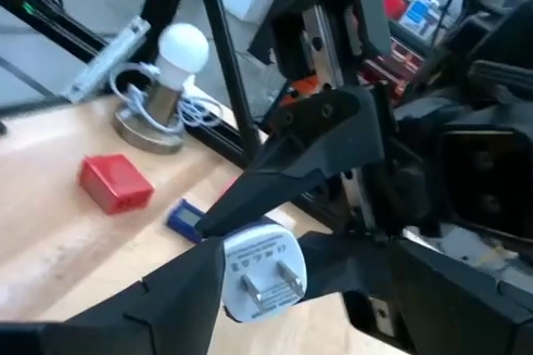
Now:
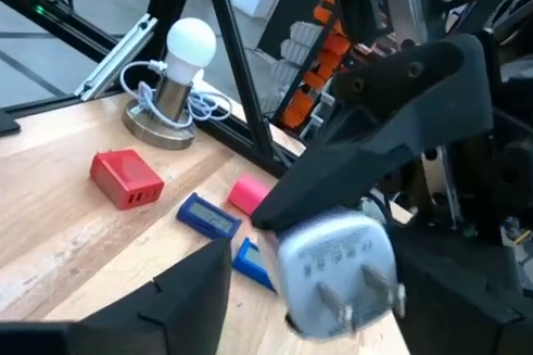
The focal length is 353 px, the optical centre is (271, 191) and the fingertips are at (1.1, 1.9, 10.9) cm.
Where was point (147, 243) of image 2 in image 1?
[135, 249]
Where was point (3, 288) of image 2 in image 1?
out of view
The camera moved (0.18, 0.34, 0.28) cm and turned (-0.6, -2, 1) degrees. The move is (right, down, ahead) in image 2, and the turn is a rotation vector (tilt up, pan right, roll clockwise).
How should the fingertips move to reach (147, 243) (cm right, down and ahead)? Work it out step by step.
Match in image 1: (135, 249)
Lens distortion: small
Without the rotation = (135, 249) rotated by (0.6, 2, -1) degrees = (150, 247)
Disparity in y = 247 - 243 = 4 px, too small to triangulate
Depth by eye ≈ 31.5 cm
Right of the camera = (x - centre x) · depth / focal length = (147 - 271) · 31.5 / 353 = -11.1 cm
Down from the camera = (y - centre y) · depth / focal length = (243 - 191) · 31.5 / 353 = 4.6 cm
From the fingertips = (right, down, depth) - fingertips = (-11.1, 4.6, 31.5) - (1.1, 1.9, 10.9) = (-12.2, 2.7, 20.6) cm
Between the fingers? no
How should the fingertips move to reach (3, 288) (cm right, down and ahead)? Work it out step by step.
Match in image 1: out of view, so can't triangulate
Depth by eye ≈ 22.9 cm
Right of the camera ≈ -17.6 cm
Down from the camera ≈ 6.3 cm
From the fingertips = (right, down, depth) - fingertips = (-17.6, 6.3, 22.9) - (1.1, 1.9, 10.9) = (-18.7, 4.4, 12.0) cm
Between the fingers? no
